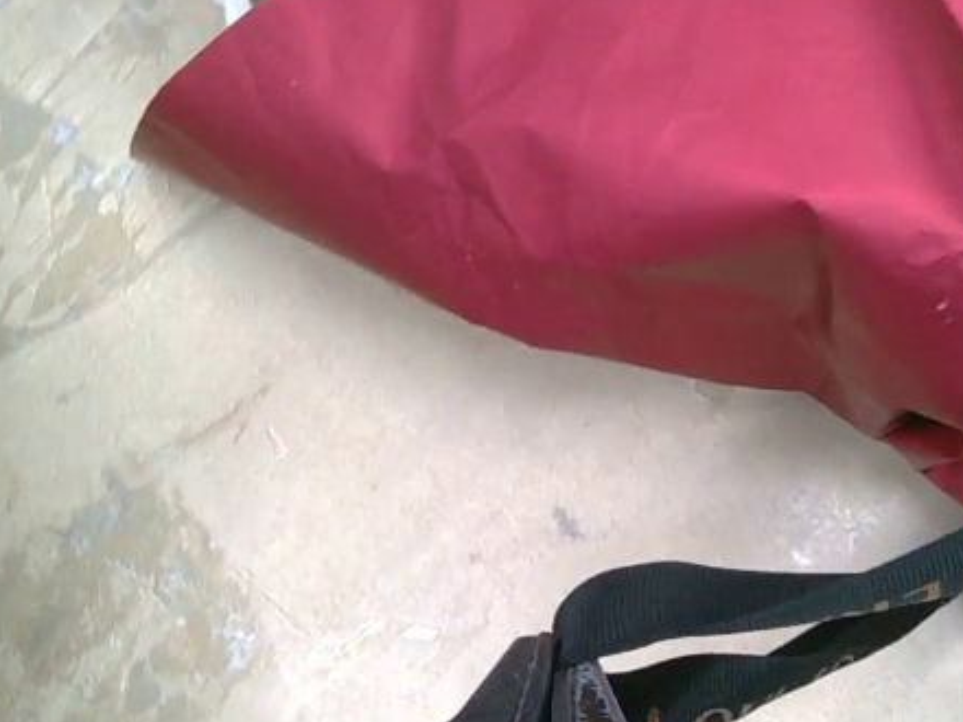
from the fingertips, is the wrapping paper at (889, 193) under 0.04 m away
no

